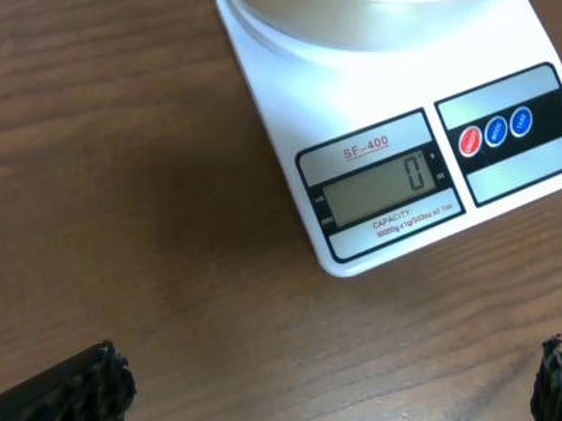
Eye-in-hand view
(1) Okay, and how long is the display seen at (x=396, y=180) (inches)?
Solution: ~2.0 in
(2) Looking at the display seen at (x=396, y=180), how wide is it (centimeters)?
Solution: ~2.1 cm
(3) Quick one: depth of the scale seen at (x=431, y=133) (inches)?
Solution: ~8.7 in
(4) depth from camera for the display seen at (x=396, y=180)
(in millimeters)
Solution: ~217 mm
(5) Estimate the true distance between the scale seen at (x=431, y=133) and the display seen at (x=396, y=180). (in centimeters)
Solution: ~3.0 cm
